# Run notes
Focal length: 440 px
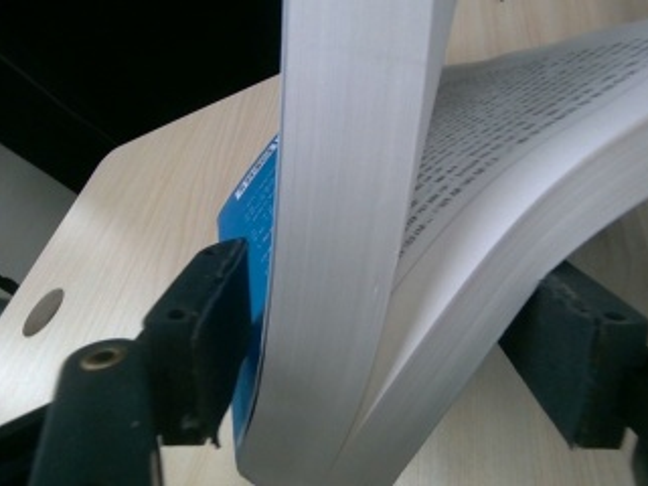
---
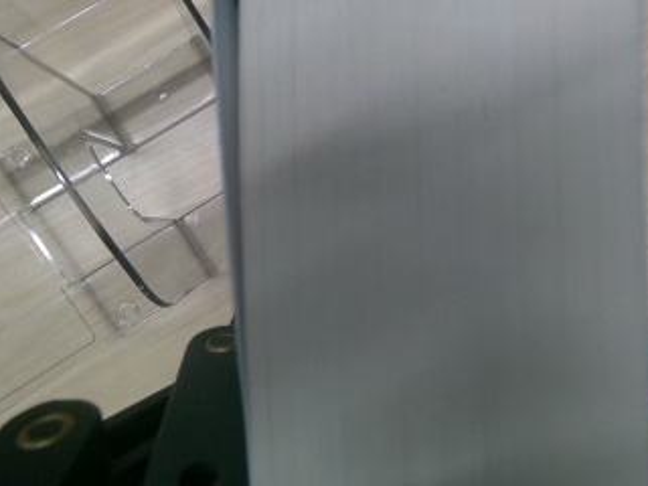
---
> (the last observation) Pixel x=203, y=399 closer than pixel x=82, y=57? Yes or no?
yes
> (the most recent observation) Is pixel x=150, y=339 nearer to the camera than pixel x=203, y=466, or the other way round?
The closer one is pixel x=203, y=466.
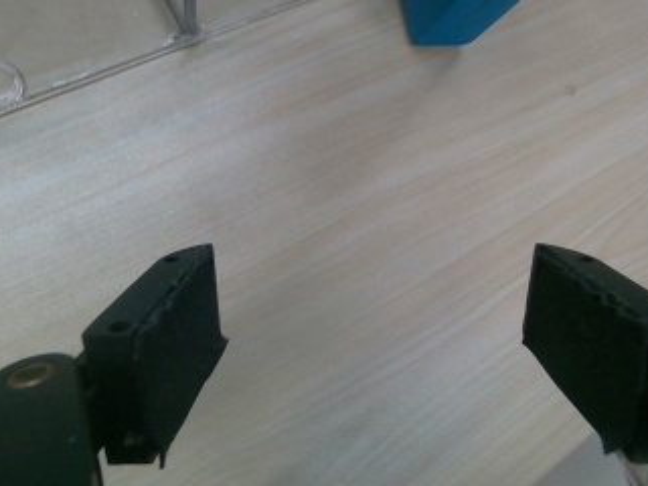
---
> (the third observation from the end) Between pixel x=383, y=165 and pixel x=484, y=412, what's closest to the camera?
pixel x=383, y=165
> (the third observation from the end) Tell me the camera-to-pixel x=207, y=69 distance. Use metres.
Depth: 1.160 m.
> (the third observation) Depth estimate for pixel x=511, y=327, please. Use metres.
I'd estimate 0.192 m.
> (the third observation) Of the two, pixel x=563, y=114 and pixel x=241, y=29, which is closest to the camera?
Closer: pixel x=241, y=29
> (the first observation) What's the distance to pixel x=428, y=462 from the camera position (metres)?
The depth is 0.168 m.
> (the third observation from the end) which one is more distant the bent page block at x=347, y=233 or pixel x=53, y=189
Pixel x=53, y=189 lies farther out.
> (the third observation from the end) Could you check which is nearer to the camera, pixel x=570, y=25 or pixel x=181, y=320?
Pixel x=181, y=320 is nearer.
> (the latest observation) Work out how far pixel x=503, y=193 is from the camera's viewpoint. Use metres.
0.194 m.
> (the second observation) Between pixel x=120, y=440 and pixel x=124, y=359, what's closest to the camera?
Pixel x=120, y=440 sits closer.
